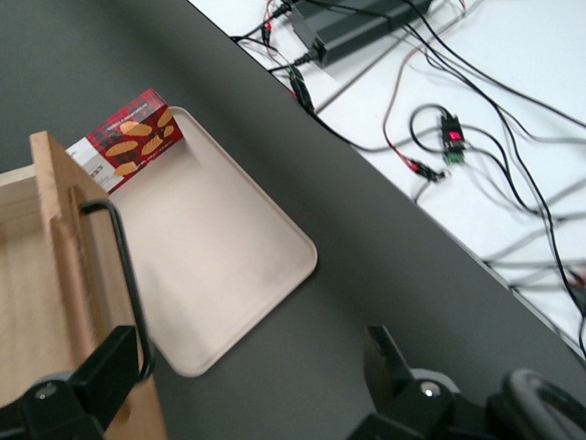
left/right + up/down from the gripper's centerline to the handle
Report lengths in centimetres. 11.5 left, 1.7 up
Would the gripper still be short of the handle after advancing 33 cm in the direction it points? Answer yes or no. no
